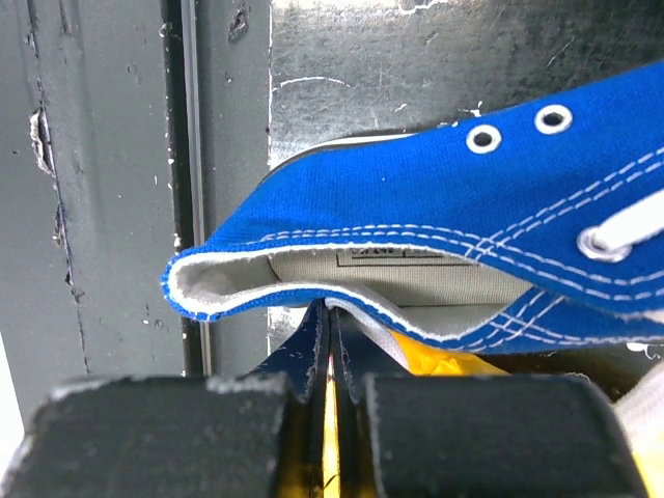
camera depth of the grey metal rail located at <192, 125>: 17 cm
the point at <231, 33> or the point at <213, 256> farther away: the point at <231, 33>
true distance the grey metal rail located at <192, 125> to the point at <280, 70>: 5 cm
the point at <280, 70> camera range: 15 cm
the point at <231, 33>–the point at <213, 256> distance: 11 cm
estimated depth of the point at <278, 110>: 15 cm
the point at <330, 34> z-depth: 14 cm
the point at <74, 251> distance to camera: 20 cm
